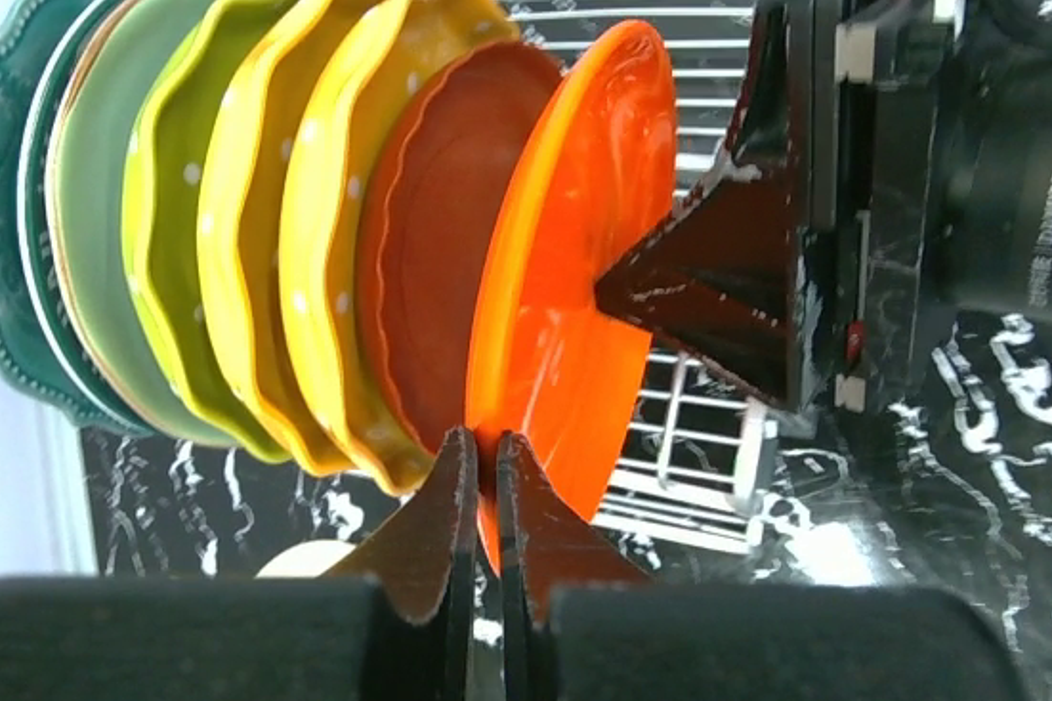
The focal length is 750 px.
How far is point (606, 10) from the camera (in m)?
0.616
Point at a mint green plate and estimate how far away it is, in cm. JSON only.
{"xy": [125, 60], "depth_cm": 24.5}
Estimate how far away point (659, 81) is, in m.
0.238
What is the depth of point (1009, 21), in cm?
13.9
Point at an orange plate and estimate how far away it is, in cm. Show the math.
Position in the image: (447, 165)
Endpoints: (388, 402), (489, 46)
Span in the image = √((489 - 388)² + (402 - 46)²) = 370 px
True span ≈ 13.1 cm
Depth = focal length · true span / span in the image = 750 · 13.1 / 370 = 26.6 cm
